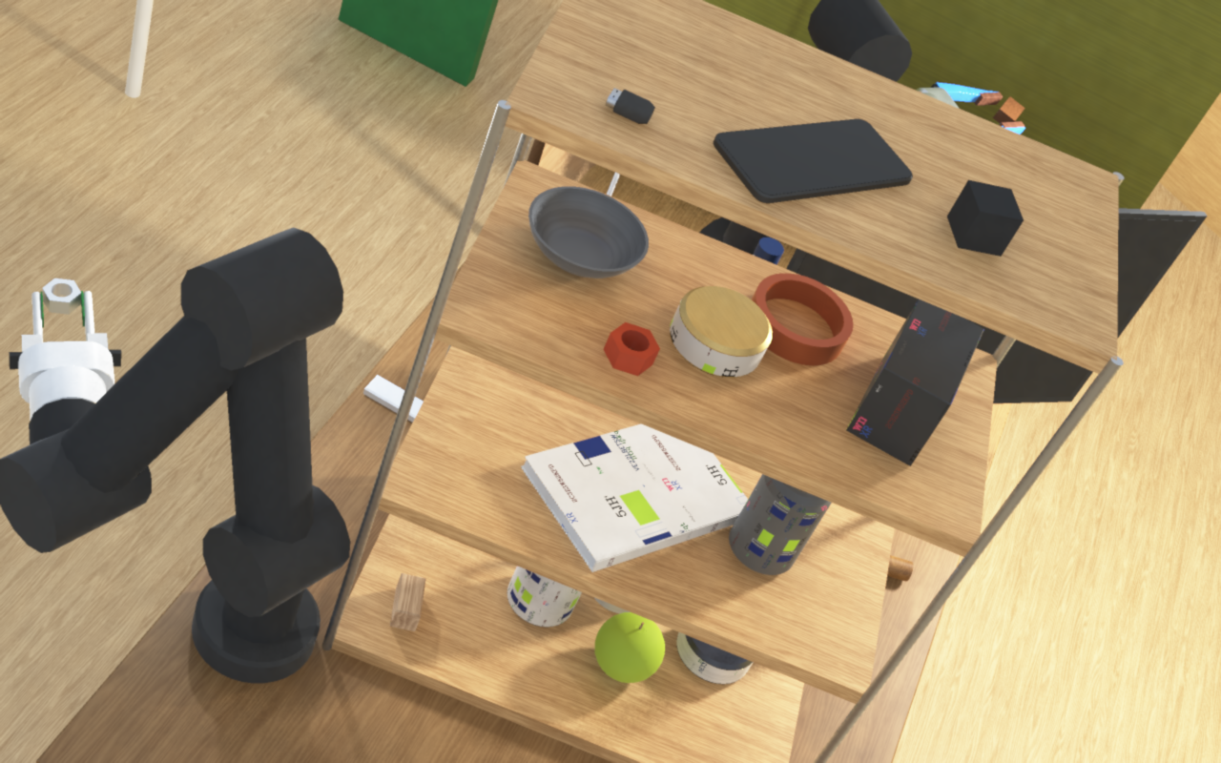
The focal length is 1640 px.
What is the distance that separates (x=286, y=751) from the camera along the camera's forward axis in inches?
61.83

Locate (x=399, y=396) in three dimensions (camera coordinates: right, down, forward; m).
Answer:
(-0.247, 0.017, 1.921)

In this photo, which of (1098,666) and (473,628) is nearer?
(473,628)

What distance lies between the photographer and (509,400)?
1.641 m

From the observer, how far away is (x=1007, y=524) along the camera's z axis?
3.051 metres

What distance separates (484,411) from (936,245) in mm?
542

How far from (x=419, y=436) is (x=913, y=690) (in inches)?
26.60

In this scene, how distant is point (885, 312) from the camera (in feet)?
5.095

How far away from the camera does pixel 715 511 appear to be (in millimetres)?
1600

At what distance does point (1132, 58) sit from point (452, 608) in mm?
1093

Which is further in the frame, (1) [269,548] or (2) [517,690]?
(2) [517,690]

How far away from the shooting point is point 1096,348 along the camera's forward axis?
48.03 inches

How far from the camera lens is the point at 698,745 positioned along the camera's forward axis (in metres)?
1.702

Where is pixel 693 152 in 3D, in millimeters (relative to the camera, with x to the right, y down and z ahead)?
(63, -172, 1235)

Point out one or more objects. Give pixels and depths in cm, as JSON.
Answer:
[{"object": "plug", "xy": [631, 106], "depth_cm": 122.9}]

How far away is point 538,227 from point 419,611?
1.472 feet

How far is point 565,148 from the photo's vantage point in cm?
121.4

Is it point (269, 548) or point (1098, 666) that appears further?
point (1098, 666)
